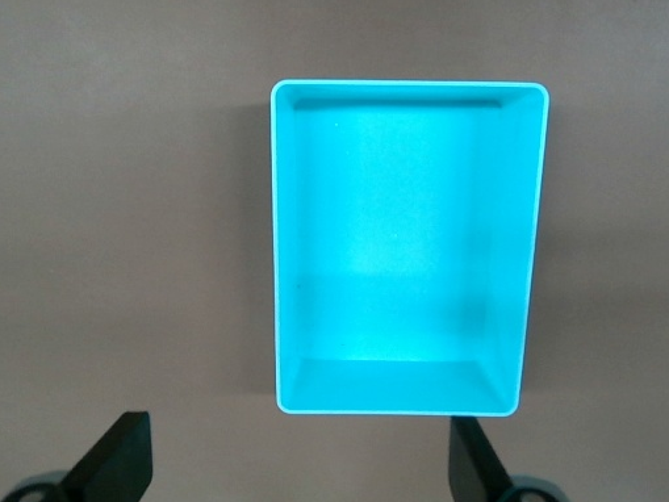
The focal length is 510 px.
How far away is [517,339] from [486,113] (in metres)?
0.226

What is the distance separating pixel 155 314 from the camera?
58.0 centimetres

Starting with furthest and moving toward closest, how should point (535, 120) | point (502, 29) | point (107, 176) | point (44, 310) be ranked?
point (44, 310), point (107, 176), point (502, 29), point (535, 120)

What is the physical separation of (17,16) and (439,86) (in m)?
0.427

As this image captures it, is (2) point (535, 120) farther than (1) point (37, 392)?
No

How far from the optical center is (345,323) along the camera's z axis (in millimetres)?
572

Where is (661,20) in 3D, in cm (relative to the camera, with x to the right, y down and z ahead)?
(32.4, -22.8, 49.1)

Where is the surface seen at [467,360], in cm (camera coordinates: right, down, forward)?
(15.1, 12.4, 57.7)

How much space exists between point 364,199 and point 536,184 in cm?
17.7

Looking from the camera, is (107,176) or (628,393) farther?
(628,393)

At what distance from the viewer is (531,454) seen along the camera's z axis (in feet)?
2.002

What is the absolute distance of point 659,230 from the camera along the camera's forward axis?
0.541 m

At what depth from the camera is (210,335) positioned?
0.584 meters

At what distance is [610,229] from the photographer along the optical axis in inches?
21.35

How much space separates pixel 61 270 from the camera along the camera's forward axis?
57.0 centimetres

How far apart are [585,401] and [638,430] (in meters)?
0.077

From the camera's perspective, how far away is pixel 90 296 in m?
0.577

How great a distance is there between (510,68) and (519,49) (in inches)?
0.81

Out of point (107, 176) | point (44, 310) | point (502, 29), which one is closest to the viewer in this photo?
point (502, 29)

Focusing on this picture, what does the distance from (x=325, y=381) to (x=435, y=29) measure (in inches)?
14.83

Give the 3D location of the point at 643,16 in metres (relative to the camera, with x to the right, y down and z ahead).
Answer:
(0.305, -0.232, 0.491)

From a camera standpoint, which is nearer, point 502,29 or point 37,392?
point 502,29

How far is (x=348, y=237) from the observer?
1.795 ft
